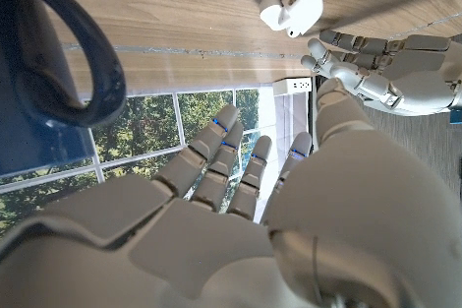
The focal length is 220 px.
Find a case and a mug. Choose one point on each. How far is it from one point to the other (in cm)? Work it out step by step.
Case: at (292, 6), depth ≈ 19.2 cm
Mug: at (14, 71), depth ≈ 9.4 cm
Difference in the image plane ≈ 16.5 cm
Depth difference = 19.2 - 9.4 = 9.8 cm
Straight-line distance = √(difference in the image plane² + depth difference²) = √(16.5² + 9.8²) = 19.2 cm
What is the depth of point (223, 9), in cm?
21.8
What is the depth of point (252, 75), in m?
0.579
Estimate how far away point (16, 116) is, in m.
0.094
